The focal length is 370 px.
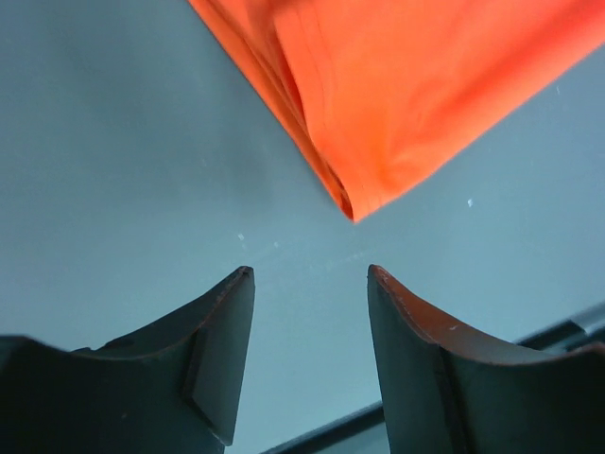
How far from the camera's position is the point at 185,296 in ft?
0.677

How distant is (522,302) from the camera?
0.330 m

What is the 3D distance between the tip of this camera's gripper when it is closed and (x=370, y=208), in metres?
0.054

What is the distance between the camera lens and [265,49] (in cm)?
14.0

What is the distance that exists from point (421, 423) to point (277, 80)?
13.2 centimetres

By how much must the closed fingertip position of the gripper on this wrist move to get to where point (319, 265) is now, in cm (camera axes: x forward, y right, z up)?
(7.7, 0.7, -0.4)

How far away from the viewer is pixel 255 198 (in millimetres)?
188

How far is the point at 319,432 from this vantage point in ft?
1.109

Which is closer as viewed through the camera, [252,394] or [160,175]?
[160,175]

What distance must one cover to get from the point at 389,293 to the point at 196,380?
60 mm

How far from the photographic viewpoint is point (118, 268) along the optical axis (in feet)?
0.602

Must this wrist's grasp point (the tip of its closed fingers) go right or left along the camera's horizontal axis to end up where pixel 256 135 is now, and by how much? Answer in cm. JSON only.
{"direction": "left", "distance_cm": 2.4}

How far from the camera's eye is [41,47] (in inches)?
5.07

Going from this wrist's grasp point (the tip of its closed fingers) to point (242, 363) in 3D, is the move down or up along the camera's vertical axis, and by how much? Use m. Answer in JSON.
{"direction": "down", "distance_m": 0.027}

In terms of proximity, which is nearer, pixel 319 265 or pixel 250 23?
pixel 250 23

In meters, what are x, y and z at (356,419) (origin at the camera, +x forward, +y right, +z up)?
(0.350, 0.047, -0.183)

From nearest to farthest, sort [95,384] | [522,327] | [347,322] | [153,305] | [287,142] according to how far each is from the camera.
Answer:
[95,384] → [287,142] → [153,305] → [347,322] → [522,327]

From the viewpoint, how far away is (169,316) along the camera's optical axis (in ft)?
0.306

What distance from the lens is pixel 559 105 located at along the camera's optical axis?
221 mm

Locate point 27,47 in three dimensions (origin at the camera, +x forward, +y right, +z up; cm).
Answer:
(12.8, -9.8, 6.3)

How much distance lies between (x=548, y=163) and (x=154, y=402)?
27.4 centimetres

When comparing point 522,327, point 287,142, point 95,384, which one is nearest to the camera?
point 95,384

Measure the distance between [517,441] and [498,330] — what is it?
34.0 centimetres

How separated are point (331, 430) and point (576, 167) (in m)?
0.300

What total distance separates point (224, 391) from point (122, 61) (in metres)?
0.124

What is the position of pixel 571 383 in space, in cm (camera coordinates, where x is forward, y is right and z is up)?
(3.7, 2.7, -1.6)

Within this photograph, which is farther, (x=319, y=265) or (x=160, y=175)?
(x=319, y=265)
